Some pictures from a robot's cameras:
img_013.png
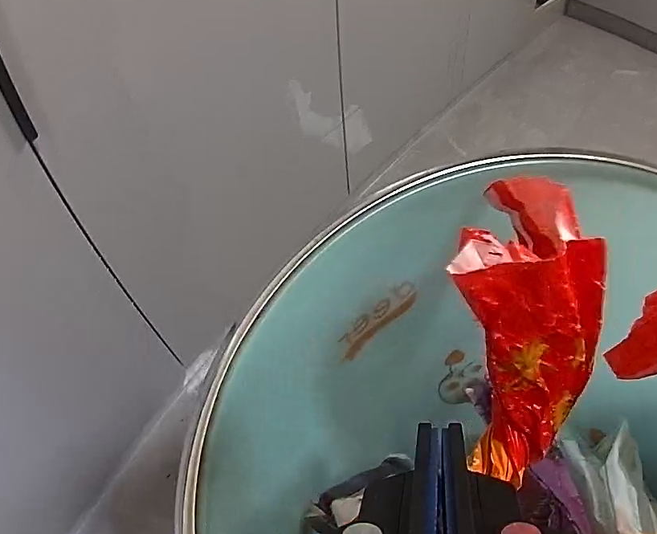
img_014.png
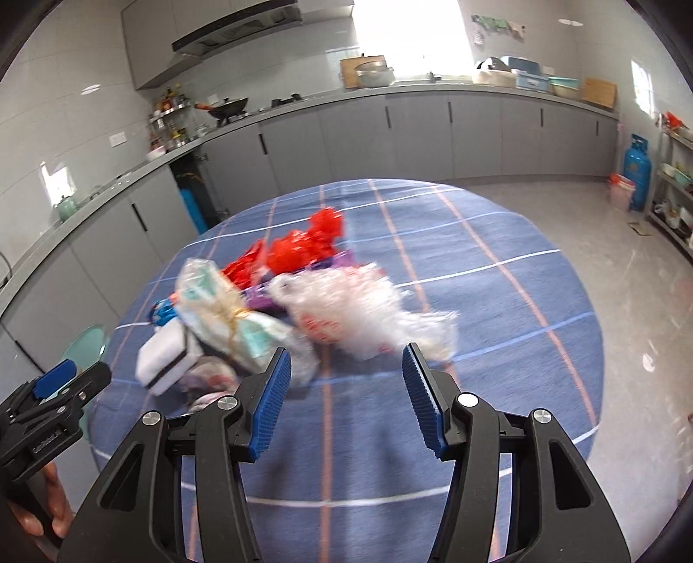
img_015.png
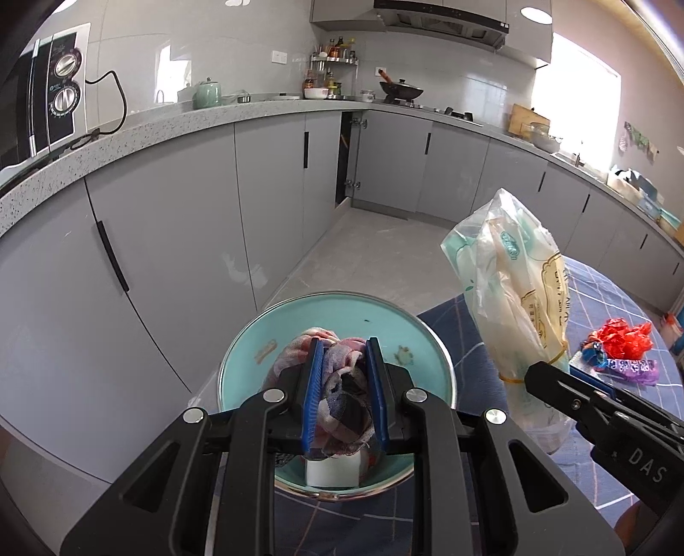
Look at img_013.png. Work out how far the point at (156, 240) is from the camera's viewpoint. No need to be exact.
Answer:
531 mm
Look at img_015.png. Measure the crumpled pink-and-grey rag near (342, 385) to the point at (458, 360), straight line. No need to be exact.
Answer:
202 mm
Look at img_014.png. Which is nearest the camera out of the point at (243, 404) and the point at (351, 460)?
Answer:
The point at (243, 404)
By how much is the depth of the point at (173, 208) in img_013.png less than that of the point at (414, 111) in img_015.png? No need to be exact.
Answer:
809 mm
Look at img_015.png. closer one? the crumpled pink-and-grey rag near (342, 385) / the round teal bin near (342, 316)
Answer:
The crumpled pink-and-grey rag
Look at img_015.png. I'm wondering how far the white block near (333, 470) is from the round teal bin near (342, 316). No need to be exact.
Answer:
184 mm
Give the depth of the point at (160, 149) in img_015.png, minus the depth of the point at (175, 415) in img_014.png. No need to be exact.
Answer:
179 mm
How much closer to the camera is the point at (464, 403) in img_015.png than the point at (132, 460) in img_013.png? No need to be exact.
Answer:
447 mm
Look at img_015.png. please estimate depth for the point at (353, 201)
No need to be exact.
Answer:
1858 mm
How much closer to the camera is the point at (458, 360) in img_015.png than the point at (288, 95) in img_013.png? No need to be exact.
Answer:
339 mm
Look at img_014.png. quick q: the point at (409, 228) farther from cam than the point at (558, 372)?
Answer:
Yes
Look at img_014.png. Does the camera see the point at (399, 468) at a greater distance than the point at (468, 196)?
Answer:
No
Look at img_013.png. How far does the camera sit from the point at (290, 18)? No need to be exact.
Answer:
521 mm
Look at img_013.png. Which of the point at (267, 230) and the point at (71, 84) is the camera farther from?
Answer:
The point at (267, 230)
